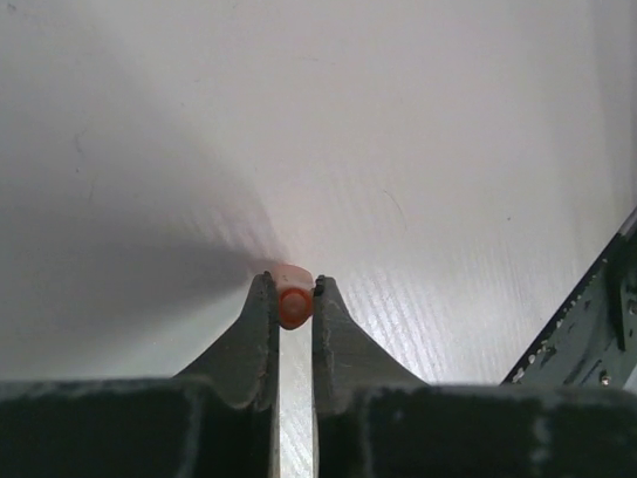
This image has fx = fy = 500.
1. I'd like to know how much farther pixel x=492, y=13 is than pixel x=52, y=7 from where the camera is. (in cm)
10.8 cm
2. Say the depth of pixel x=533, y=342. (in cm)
28.9 cm
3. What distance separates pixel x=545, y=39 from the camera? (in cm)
24.7 cm
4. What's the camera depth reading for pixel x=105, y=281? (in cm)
12.5 cm
